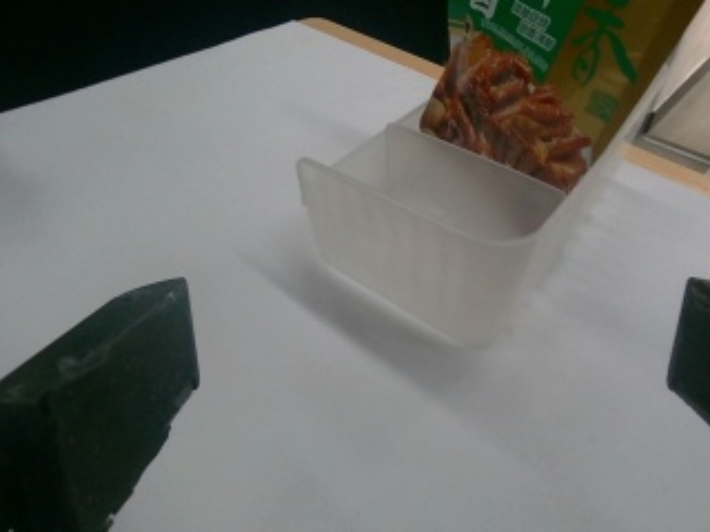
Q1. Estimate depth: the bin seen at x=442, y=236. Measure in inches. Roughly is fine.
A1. about 9 inches

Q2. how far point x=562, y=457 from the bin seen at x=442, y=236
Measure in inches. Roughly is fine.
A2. about 5 inches

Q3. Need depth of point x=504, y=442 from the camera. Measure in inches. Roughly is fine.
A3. about 9 inches

